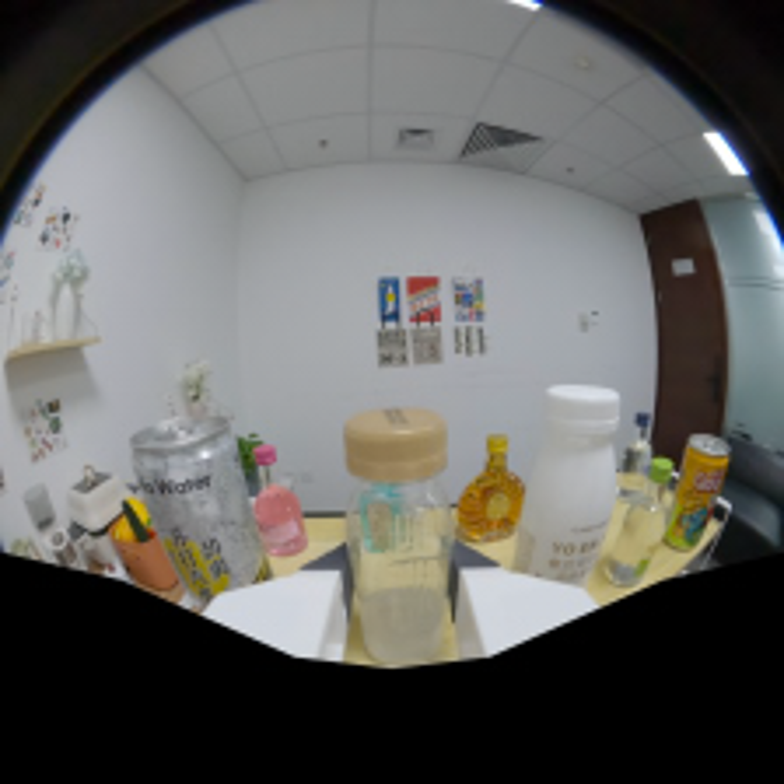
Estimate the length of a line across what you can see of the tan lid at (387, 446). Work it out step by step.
Physical size ≈ 3.0 cm
Edge pixels: (348, 446), (446, 446)
Size in pixels = 446 - 348 = 98 px
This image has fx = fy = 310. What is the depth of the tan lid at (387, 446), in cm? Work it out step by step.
Depth = focal length · physical size / size in pixels = 310 · 3.0 / 98 = 9.5 cm
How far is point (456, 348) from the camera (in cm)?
194.7
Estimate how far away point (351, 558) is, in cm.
10.0
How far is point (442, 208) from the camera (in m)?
1.79
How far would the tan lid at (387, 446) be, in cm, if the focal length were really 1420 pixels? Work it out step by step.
Depth = focal length · physical size / size in pixels = 1420 · 3.0 / 98 = 43.5 cm
